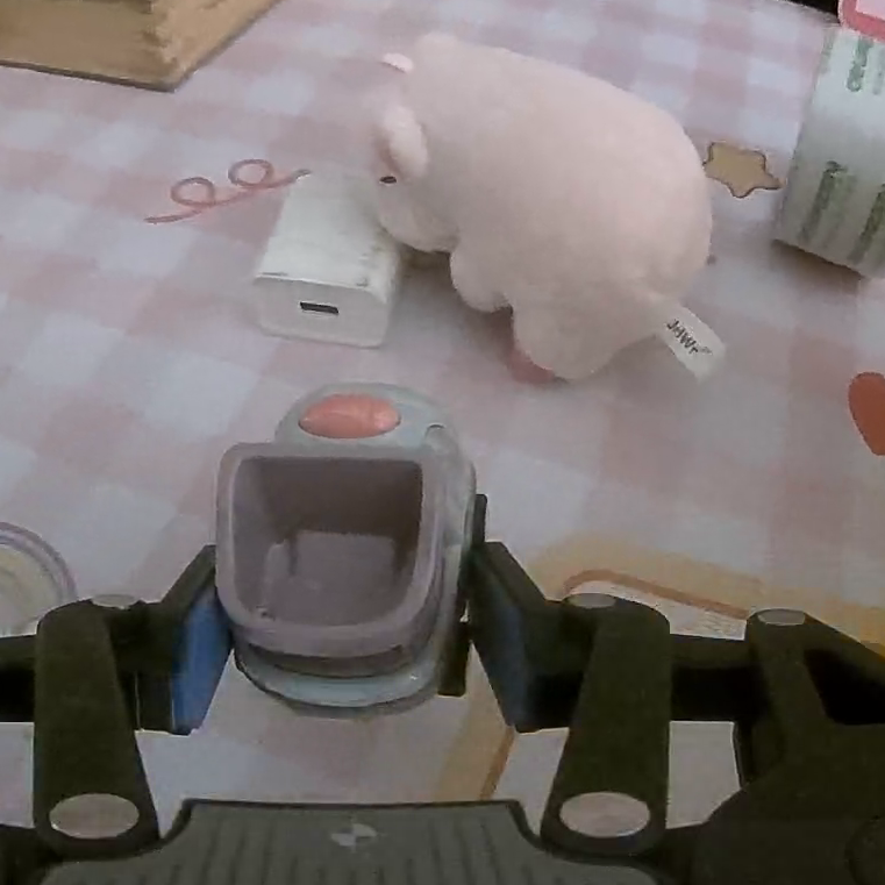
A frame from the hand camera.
the chessboard box near (134, 5) → the white charger near (328, 278) length: 0.184m
estimated width of the white charger: 0.043m
the pink plush pig end-to-end length: 0.104m
viewer distance to the chessboard box near (134, 5): 0.355m
